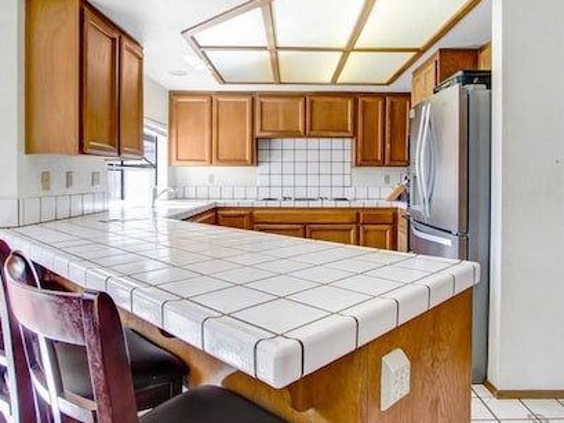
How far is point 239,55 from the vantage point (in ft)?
8.90

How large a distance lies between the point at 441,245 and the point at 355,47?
4.73 ft

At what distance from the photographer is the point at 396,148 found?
3954 mm

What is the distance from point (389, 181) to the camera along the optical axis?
14.1 feet

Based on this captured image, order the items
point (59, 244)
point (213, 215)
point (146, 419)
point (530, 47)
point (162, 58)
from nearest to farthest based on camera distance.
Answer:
point (146, 419), point (59, 244), point (530, 47), point (162, 58), point (213, 215)

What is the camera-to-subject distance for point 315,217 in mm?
3807

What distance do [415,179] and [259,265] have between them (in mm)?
1741

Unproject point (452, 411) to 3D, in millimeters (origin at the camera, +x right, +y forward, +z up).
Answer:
(442, 976, -509)

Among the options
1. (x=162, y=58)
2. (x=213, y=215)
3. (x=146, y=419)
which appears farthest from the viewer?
(x=213, y=215)

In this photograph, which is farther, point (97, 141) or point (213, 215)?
point (213, 215)

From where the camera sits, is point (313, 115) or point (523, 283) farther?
point (313, 115)

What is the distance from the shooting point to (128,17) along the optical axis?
211 centimetres

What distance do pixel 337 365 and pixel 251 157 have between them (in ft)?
11.2

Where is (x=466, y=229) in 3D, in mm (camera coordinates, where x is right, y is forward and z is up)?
(994, 1961, -90)

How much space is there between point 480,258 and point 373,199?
7.77ft

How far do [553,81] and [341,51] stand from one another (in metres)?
1.32

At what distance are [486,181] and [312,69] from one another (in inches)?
67.7

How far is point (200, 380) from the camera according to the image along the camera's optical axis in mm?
1185

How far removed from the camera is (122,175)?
3539mm

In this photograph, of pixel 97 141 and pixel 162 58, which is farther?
pixel 162 58

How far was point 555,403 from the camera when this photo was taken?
1.86 m

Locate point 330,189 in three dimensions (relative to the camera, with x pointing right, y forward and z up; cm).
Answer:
(58, 434, 27)

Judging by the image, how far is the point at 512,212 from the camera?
1867 mm
